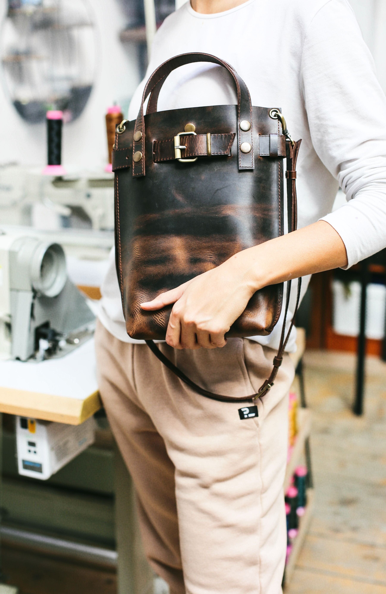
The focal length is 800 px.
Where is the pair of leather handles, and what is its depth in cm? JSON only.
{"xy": [154, 97], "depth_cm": 107.4}
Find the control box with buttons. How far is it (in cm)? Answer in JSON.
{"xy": [49, 445], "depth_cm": 134.8}
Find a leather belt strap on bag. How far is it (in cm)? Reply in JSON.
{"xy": [283, 337], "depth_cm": 110.7}
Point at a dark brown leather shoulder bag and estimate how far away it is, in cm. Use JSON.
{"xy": [200, 205], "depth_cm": 102.6}
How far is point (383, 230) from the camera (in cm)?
99.4
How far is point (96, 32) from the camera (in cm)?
250.6
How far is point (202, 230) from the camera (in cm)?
102.7
